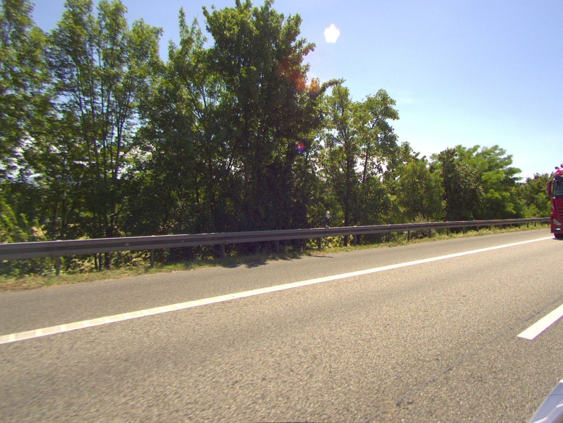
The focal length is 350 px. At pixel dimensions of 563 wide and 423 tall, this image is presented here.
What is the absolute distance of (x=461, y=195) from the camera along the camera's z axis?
2995cm

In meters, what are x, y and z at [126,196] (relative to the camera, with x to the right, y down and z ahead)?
(-5.63, -0.54, 12.90)

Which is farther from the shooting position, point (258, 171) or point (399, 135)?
point (399, 135)

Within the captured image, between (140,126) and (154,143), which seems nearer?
(154,143)

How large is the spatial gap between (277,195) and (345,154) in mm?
7994

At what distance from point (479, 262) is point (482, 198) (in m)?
27.4

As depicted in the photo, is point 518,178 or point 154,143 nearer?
point 154,143

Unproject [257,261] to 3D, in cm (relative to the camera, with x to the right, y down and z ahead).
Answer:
(-68, 133, 979)

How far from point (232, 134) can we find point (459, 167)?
1065 inches

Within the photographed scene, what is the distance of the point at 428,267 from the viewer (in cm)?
859

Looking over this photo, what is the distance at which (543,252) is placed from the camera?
1111 cm

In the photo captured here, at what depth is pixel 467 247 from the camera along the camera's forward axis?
42.0ft

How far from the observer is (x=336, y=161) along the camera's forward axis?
19834mm

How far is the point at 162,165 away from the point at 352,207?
9.37 metres

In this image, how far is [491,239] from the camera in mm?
16073

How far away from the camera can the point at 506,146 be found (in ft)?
120

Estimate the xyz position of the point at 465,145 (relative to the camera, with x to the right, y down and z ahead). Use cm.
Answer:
(1999, -686, 3733)

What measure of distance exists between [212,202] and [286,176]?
3385 millimetres

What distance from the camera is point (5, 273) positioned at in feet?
29.6

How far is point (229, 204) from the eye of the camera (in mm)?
15039

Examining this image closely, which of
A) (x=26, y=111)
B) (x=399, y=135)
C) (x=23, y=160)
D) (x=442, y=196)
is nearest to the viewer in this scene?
(x=26, y=111)

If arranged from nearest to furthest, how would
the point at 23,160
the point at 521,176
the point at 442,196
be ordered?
1. the point at 23,160
2. the point at 442,196
3. the point at 521,176

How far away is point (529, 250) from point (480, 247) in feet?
4.98
